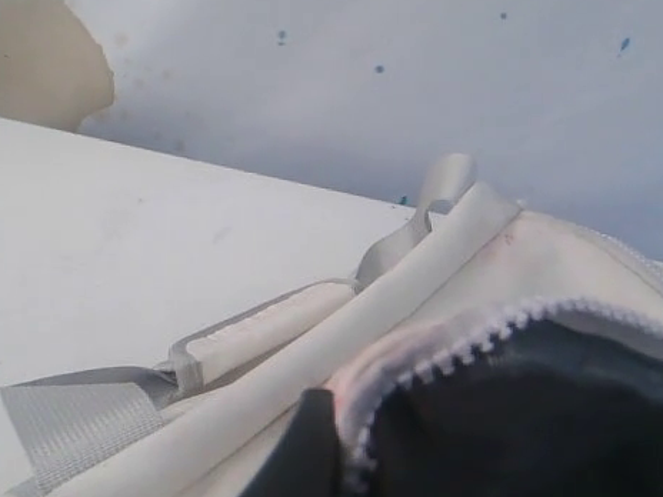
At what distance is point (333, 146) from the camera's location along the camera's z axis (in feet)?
1.815

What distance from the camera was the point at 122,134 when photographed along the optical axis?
1.718 feet

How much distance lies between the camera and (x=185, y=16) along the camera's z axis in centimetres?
45.0

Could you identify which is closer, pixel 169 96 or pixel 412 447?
pixel 412 447

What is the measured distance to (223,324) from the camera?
16.52 inches

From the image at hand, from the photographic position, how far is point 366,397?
0.110m

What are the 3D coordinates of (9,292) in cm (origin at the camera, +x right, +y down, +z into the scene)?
(-18.2, 2.5, 40.4)

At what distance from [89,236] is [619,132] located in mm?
411

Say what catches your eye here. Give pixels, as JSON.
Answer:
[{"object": "bag", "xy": [462, 239]}]

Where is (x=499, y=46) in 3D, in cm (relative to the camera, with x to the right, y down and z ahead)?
(11.8, -14.2, 49.2)

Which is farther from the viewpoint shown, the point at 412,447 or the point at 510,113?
the point at 510,113

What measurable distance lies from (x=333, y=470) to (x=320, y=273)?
387 millimetres

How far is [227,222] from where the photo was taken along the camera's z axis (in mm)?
490

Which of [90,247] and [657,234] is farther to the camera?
[657,234]

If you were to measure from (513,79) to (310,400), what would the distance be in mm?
455

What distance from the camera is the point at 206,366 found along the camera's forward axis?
35.9 centimetres

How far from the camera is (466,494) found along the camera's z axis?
0.084 meters

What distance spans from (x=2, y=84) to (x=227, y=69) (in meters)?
0.151
